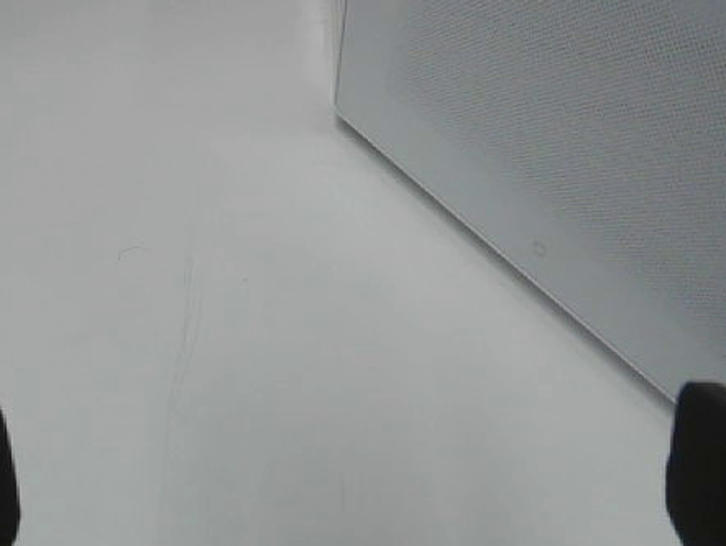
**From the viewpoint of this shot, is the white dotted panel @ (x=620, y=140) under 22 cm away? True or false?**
false

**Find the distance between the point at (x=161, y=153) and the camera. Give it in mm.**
521 mm

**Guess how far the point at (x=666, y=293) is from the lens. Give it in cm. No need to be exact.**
40 cm

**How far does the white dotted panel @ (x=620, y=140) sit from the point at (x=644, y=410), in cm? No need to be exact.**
15 cm

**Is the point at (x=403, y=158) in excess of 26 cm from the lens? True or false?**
true

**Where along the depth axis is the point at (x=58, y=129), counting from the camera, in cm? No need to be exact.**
53 cm

